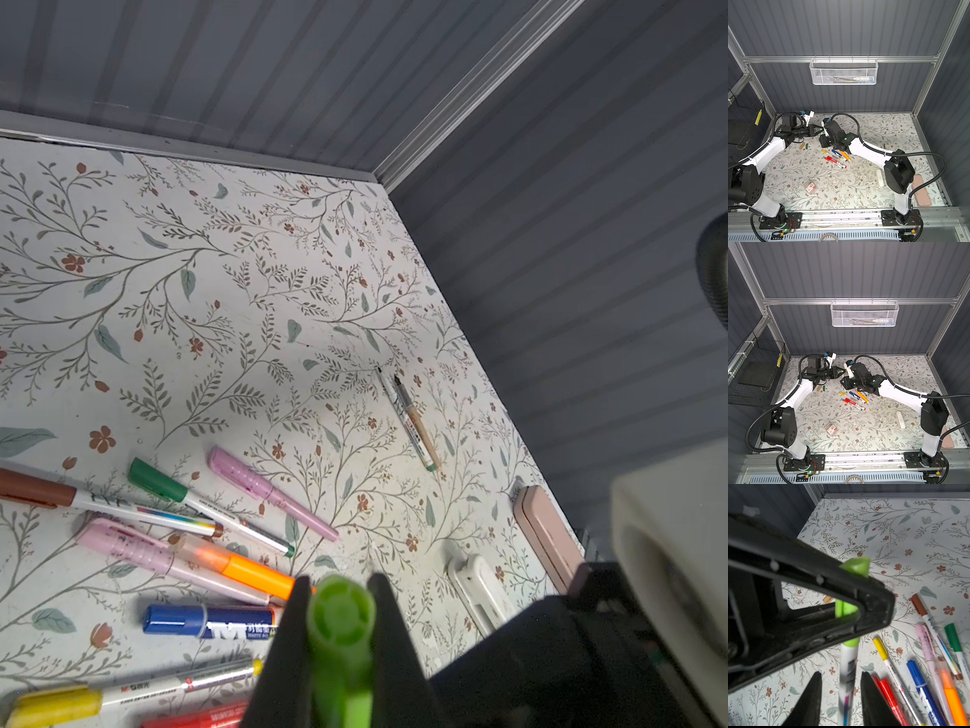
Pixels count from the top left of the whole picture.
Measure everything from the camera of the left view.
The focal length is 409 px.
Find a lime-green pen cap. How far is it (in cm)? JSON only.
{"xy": [341, 619], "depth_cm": 7.5}
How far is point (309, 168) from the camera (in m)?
0.64
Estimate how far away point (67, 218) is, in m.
0.33
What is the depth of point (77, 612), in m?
0.23
